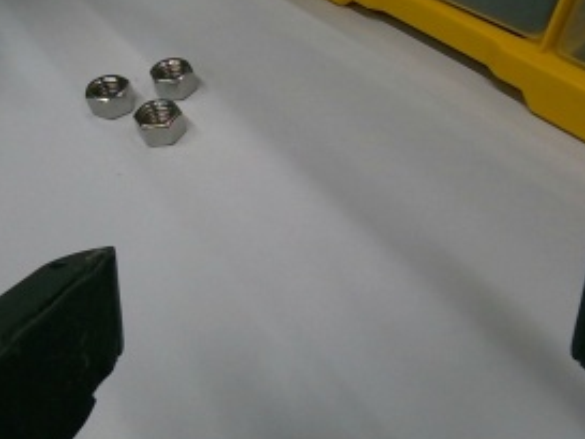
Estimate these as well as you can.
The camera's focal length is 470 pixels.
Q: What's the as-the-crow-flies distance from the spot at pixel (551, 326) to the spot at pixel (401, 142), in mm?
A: It comes to 104 mm.
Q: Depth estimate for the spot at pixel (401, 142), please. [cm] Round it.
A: I'd estimate 22 cm.
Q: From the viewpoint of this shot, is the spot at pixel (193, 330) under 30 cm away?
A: Yes.
